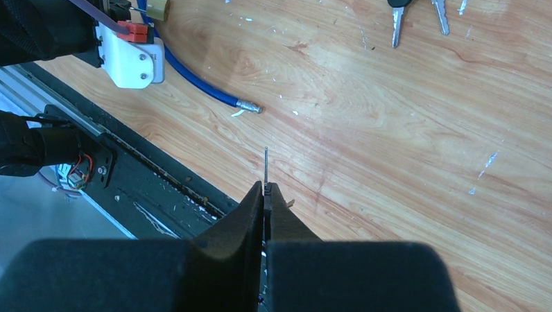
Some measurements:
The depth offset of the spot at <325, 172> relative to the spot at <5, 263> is -37.1 centimetres.
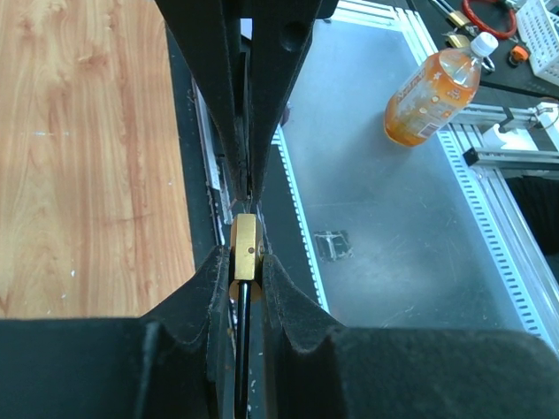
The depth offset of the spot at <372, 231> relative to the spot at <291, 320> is 51.2 centimetres.
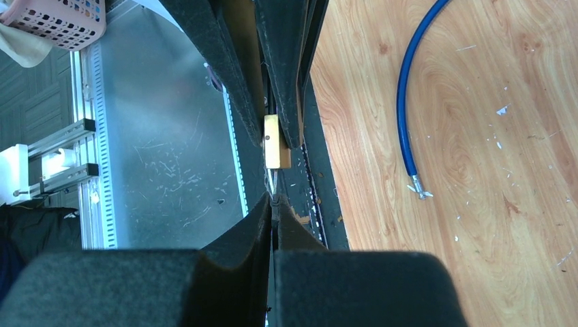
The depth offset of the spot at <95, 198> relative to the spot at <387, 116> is 26.6 centimetres.
